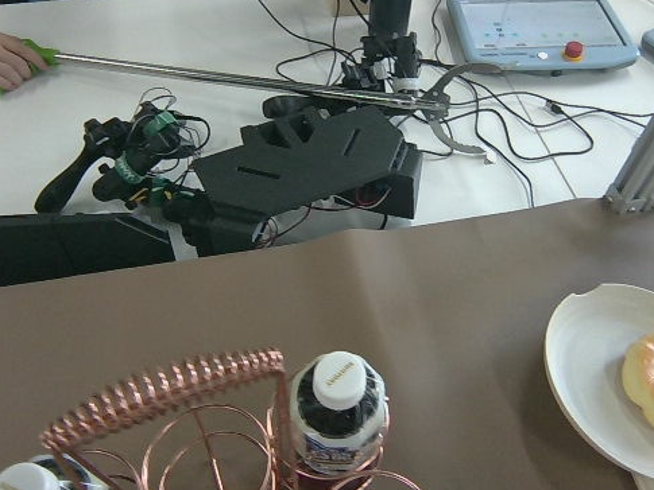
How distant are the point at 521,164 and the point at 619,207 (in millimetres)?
225

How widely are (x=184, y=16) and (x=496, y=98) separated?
1.877 feet

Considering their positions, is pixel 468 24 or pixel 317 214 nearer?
pixel 317 214

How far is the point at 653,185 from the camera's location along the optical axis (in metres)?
0.69

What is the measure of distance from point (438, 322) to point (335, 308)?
0.11 metres

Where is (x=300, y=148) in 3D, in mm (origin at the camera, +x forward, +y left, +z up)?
(747, 32, 115)

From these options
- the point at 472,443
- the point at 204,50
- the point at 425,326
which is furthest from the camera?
the point at 204,50

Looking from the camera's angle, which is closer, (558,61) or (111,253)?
(111,253)

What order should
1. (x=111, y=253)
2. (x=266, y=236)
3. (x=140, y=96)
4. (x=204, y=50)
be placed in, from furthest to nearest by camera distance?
(x=204, y=50) → (x=140, y=96) → (x=266, y=236) → (x=111, y=253)

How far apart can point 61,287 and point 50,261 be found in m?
0.05

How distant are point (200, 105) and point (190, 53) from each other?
0.14m

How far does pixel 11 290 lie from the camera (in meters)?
0.65

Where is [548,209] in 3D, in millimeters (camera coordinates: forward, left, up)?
(723, -259, 42)

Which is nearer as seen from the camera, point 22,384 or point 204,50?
point 22,384

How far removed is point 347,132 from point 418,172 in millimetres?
102

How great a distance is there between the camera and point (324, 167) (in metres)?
0.72

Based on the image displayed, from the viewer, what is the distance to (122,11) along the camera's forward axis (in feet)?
3.70

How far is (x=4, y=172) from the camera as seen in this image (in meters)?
0.90

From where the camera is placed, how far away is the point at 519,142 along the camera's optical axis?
945 mm

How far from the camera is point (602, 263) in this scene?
2.227ft

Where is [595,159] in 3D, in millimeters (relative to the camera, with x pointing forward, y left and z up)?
(923, -404, 129)

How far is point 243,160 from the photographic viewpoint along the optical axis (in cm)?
73.7

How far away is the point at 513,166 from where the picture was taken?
913 millimetres
